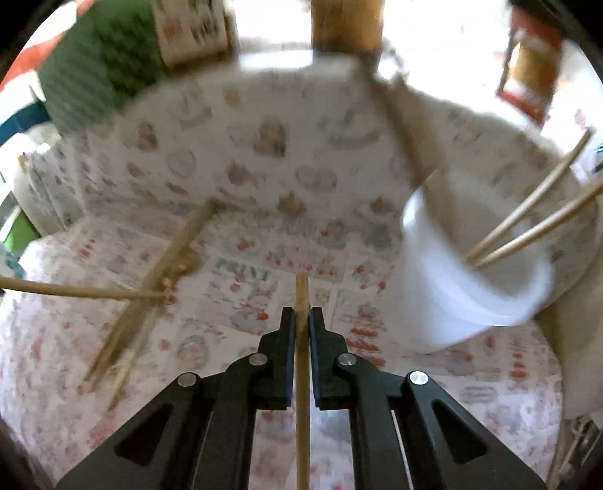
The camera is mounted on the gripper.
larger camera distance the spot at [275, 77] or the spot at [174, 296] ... the spot at [174, 296]
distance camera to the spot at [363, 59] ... 12.6 centimetres
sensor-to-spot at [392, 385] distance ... 6.8 centimetres
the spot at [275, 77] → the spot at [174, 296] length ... 19.3 centimetres
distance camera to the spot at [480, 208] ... 12.2 centimetres
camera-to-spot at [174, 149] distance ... 18.2 centimetres
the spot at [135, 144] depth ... 17.6 centimetres
